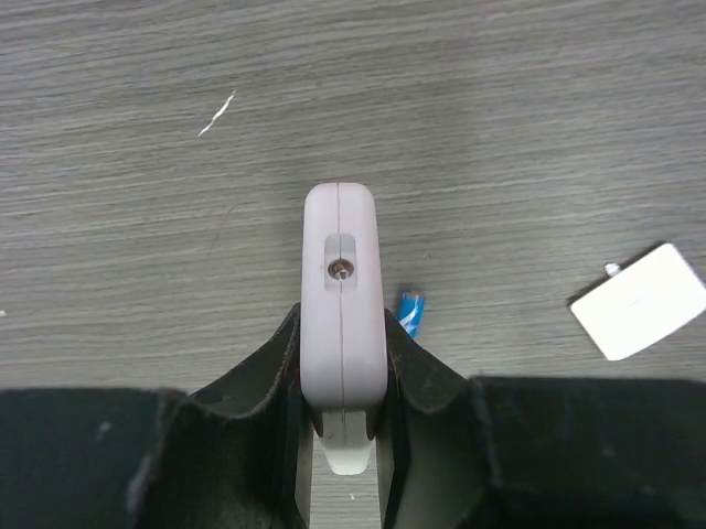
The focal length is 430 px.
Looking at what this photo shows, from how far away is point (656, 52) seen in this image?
169 millimetres

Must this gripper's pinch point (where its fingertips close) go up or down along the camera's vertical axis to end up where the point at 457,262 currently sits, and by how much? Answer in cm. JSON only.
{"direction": "up", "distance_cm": 2.0}

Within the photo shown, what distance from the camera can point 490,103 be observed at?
179 millimetres

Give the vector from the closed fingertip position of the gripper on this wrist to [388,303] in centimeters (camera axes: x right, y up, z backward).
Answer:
(2.0, 0.1, -5.3)

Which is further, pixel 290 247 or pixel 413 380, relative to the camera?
pixel 290 247

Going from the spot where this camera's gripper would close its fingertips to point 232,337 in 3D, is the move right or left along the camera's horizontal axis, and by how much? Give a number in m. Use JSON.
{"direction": "left", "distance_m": 0.057}

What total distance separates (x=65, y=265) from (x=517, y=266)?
21.9 cm

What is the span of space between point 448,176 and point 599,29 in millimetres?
81

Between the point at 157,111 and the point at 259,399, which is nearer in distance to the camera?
the point at 259,399

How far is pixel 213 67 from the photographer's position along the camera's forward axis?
0.188m

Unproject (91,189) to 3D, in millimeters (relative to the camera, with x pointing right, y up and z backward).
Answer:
(-126, 37, -205)

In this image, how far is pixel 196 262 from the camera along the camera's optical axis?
207 millimetres

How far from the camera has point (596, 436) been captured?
32mm

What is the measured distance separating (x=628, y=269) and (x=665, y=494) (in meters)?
0.181

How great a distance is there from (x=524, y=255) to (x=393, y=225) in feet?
0.195

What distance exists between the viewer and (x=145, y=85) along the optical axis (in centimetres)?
19.2

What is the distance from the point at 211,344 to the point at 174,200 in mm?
73

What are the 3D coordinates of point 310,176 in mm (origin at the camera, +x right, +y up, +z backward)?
(-19, 40, -193)

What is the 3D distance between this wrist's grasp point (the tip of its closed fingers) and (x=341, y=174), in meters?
0.073

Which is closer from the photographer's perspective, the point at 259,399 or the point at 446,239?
the point at 259,399

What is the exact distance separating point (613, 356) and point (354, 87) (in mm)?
164

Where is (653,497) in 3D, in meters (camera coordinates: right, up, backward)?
(0.021, -0.016, -0.029)

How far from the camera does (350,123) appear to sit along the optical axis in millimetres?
187

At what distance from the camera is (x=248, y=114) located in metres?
0.190

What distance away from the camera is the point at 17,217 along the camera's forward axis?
0.212m
